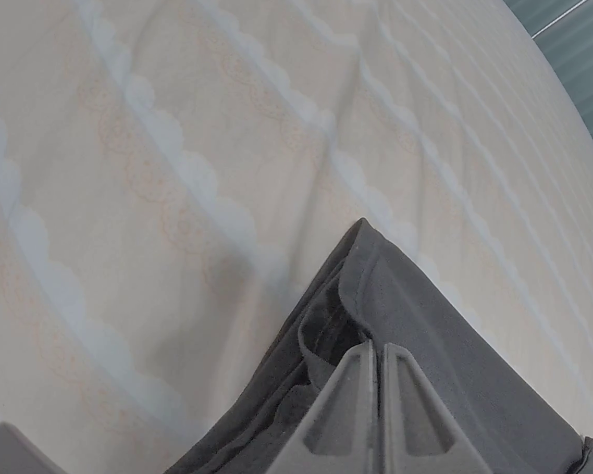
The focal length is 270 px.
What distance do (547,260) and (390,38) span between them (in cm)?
30.5

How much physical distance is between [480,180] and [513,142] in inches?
5.15

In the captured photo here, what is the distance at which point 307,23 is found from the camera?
0.182 meters

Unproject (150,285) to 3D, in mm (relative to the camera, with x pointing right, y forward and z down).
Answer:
(-62, 112, 21)

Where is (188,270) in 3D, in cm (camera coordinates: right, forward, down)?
(-4.7, 11.9, 1.5)

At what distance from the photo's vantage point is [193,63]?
141 millimetres

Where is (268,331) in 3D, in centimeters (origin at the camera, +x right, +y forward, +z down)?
(-1.4, 12.4, 4.3)

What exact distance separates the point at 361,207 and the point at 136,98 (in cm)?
13.7

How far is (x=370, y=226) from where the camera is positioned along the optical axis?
15.0cm

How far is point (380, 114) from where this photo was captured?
17.8 centimetres

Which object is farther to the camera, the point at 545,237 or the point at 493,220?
the point at 545,237

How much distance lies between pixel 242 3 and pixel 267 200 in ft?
0.523

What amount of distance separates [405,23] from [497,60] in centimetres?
25.2

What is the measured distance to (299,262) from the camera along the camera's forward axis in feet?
0.446

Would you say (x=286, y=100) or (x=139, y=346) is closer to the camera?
(x=139, y=346)

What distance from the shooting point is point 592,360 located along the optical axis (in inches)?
9.03

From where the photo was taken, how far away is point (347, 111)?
16.9cm

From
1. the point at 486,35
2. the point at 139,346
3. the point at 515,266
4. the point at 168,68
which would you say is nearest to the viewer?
the point at 139,346

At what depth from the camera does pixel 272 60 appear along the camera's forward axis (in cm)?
16.1

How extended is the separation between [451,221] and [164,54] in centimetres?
22.1

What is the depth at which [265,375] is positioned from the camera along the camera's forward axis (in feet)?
0.374

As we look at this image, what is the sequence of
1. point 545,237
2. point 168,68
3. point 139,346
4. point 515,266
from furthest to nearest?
point 545,237 > point 515,266 > point 168,68 > point 139,346

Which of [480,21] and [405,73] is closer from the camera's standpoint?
[405,73]
